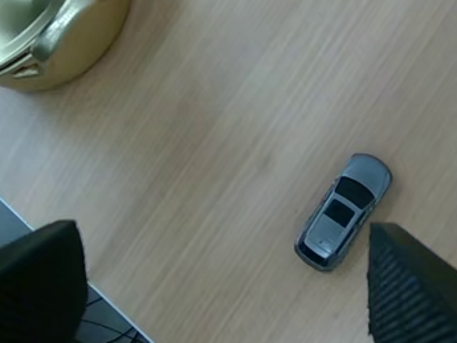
If I push the car from its right side, will it move away from the centre or toward the centre of the photo? Answer in JSON.

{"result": "toward the centre"}

Is a left pan the correct fix for the car being off-centre? Answer in JSON.

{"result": "no"}

